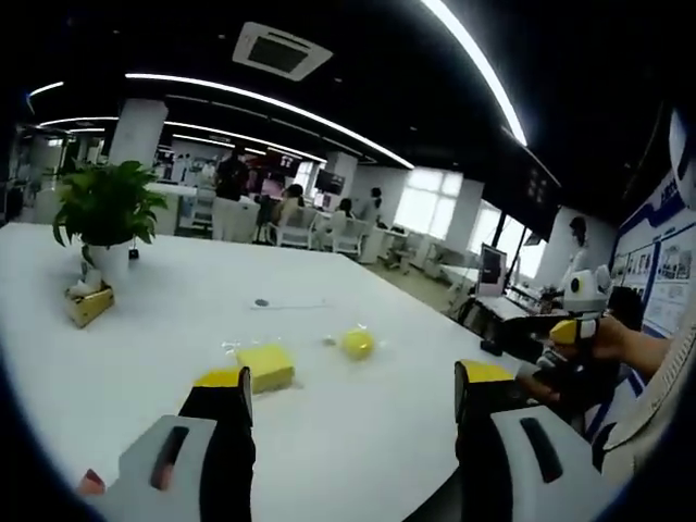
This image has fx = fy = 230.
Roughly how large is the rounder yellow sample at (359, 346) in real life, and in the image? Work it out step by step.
True size ≈ 7.5 cm
Edge pixels: (349, 330), (367, 357)
Apparent size = √((367 - 349)² + (357 - 330)²) = 32 px
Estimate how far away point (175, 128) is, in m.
3.951
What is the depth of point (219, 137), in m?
4.963
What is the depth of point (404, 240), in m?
5.083
